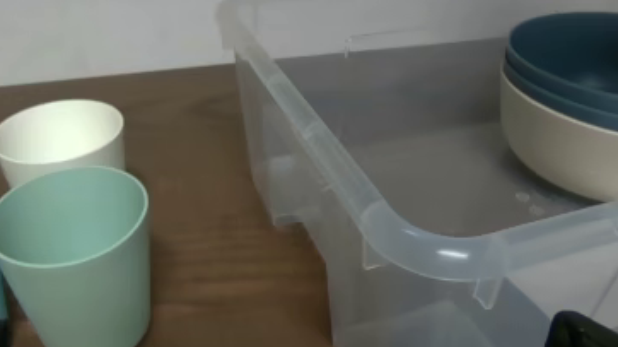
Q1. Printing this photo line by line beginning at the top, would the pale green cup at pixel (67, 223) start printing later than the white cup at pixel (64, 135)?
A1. yes

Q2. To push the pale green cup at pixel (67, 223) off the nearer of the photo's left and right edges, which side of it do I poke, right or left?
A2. right

